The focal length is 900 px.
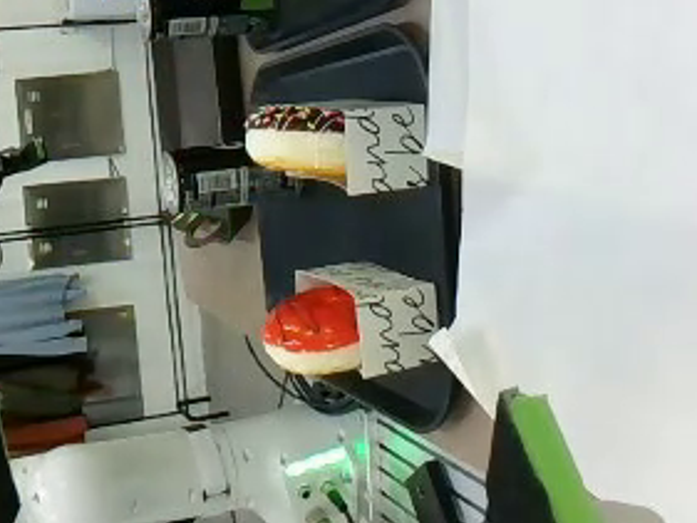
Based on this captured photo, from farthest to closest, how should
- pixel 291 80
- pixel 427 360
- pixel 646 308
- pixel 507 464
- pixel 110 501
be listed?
pixel 110 501, pixel 291 80, pixel 427 360, pixel 646 308, pixel 507 464

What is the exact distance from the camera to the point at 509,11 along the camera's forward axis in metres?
0.416

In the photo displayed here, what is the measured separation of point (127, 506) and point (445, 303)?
611 millimetres

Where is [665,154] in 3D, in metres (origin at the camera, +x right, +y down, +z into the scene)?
(0.127, -0.040, 0.343)

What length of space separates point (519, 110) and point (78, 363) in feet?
13.936

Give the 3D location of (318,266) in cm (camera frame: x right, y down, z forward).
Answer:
(-2.4, 0.4, 73.7)

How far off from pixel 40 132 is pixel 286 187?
3821 millimetres

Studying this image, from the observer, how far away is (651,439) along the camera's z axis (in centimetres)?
36.5

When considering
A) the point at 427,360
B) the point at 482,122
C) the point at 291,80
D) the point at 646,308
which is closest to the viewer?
the point at 646,308

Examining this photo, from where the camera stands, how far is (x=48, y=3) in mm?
4220

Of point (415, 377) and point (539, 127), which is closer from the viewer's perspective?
point (539, 127)

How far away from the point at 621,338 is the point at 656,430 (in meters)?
0.042

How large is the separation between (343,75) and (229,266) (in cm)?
37.6

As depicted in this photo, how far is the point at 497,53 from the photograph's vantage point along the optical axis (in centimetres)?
42.8

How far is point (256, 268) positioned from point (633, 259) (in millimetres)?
566

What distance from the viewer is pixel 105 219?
4.365 metres

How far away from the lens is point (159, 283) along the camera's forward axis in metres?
4.478

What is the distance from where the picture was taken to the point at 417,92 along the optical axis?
1.814 ft

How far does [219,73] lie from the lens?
2.993ft

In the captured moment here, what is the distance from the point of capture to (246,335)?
94.6 centimetres

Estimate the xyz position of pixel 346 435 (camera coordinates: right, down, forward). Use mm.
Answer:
(0, 210, 1075)

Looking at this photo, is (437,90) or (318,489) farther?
(318,489)
